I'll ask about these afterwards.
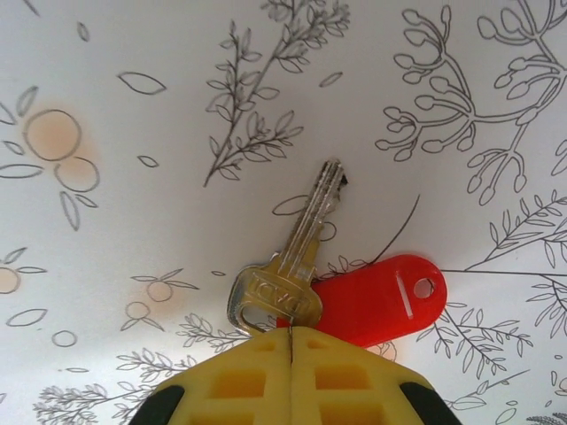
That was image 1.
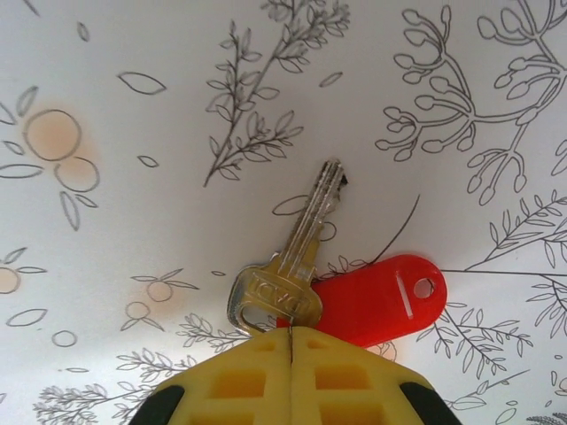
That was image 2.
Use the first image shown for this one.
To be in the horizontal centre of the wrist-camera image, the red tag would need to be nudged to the left.
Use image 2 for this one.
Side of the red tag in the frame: right.
